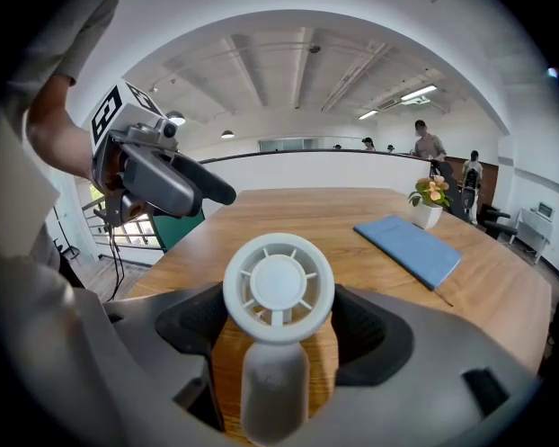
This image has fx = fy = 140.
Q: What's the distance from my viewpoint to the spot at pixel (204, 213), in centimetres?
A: Approx. 94.8 centimetres
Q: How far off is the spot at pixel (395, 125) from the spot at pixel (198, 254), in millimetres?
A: Approx. 7336 millimetres
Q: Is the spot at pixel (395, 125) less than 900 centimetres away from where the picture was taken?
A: Yes
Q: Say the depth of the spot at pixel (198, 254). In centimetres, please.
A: Approx. 26.0 centimetres
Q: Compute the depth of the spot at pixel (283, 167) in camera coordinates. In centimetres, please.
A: Approx. 79.8 centimetres
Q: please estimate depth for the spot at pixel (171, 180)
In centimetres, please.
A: Approx. 8.3 centimetres
